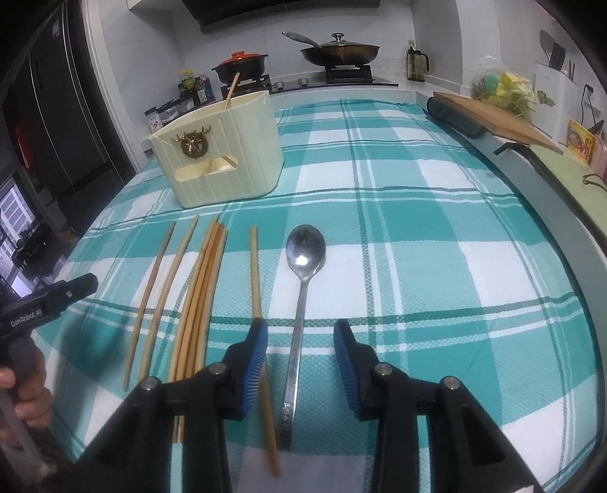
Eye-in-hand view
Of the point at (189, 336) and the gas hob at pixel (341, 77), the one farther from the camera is the gas hob at pixel (341, 77).
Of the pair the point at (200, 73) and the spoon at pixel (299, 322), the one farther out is the point at (200, 73).
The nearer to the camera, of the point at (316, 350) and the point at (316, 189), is the point at (316, 350).
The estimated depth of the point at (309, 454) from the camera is 11 cm.
